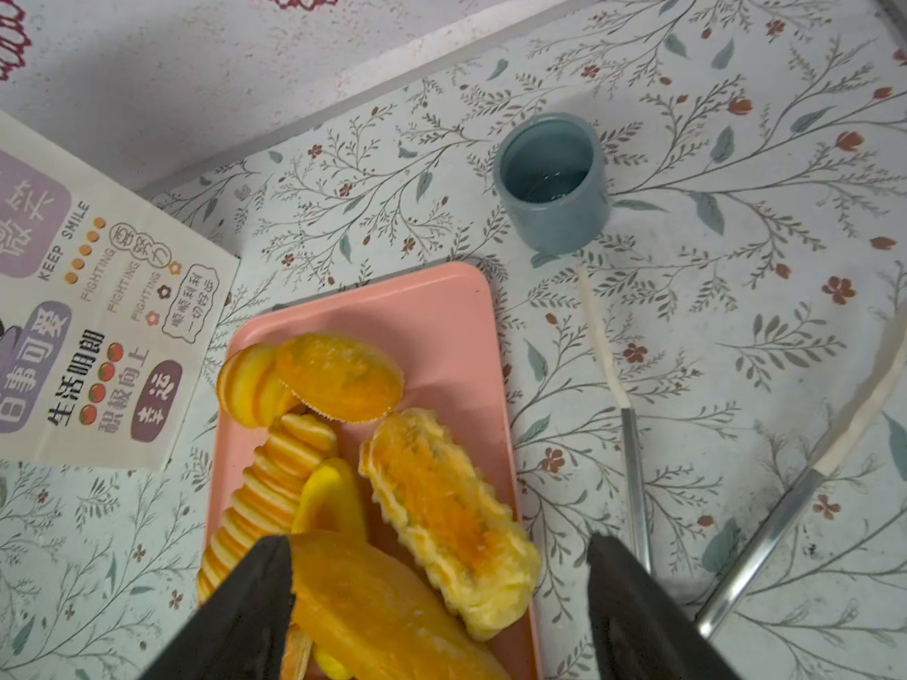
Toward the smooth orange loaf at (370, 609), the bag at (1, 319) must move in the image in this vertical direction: down.
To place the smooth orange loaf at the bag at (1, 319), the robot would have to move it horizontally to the left in the image.
